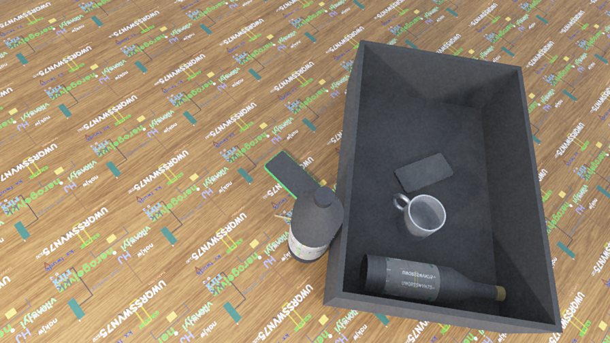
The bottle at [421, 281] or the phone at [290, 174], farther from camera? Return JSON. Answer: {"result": "phone"}
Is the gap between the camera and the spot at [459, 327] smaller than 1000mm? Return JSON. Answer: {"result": true}
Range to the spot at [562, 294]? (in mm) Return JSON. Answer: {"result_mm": 817}
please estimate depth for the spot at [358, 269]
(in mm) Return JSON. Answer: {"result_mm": 800}
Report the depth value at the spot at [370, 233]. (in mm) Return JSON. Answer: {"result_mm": 837}
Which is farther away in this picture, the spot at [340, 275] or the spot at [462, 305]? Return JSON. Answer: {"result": "spot at [462, 305]"}
